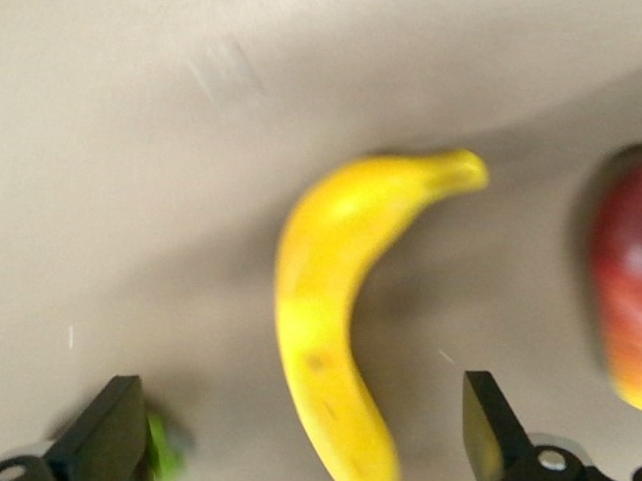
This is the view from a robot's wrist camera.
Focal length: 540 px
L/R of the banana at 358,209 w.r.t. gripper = right
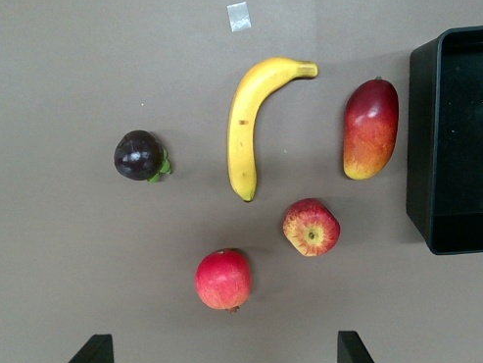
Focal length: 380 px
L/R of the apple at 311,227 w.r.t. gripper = right
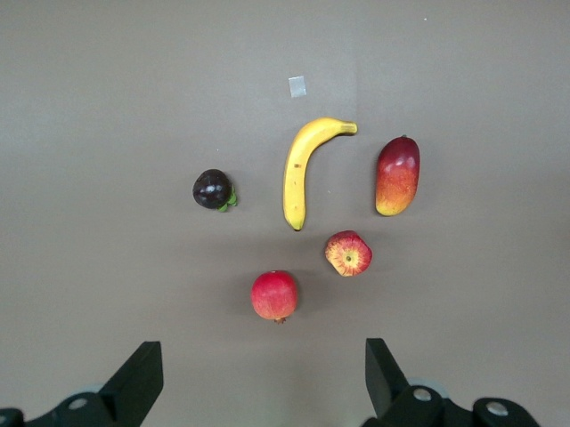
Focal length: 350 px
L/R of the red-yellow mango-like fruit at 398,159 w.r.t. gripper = right
